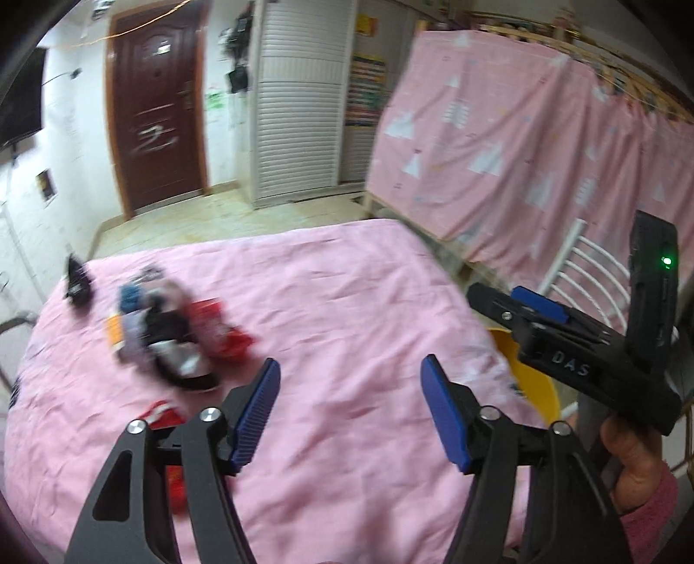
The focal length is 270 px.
| measured depth of the pink-covered table at <347, 282> (cm) | 29.1 |
| the red wrapper at <162, 414>/the point at <366, 146> closer to camera | red wrapper at <162, 414> |
| Distance (the red wrapper at <162, 414>, the pink-covered table at <347, 282>) (cm) | 22.2 |
